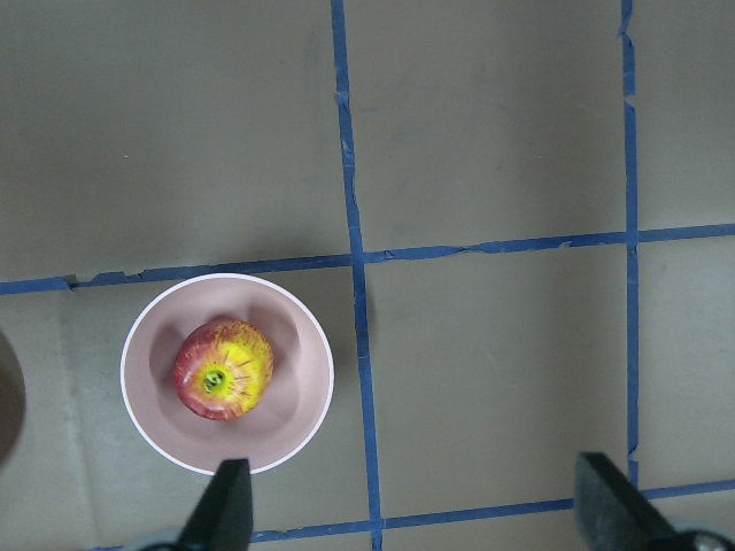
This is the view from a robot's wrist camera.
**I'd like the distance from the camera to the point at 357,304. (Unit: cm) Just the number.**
44.4

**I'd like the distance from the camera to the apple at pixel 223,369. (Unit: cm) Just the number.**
38.8

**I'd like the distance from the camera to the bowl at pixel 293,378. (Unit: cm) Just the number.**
44.5

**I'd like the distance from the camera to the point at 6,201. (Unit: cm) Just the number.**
41.4

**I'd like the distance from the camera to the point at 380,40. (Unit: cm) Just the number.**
41.7

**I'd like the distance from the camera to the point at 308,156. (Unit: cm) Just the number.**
42.5

